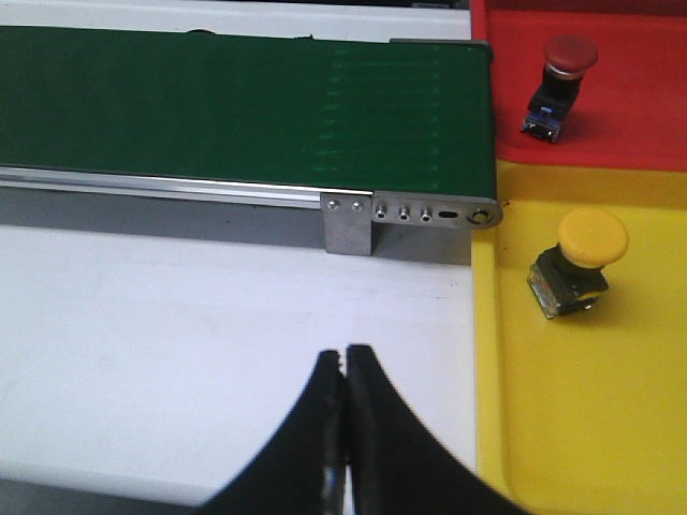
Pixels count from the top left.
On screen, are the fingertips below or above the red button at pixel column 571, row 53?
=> below
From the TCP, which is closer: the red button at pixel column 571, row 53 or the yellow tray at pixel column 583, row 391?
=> the yellow tray
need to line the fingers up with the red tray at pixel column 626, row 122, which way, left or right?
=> right
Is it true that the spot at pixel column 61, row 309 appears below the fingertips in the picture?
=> nope
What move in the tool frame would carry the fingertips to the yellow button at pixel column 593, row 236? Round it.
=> 14 cm to the right, 3 cm down, 18 cm forward
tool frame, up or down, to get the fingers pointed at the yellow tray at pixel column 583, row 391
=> down
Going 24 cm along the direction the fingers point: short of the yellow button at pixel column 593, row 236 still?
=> nope
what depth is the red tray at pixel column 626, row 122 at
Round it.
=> 45 cm
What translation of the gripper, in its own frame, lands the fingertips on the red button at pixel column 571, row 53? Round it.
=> 16 cm to the right, 7 cm up, 31 cm forward
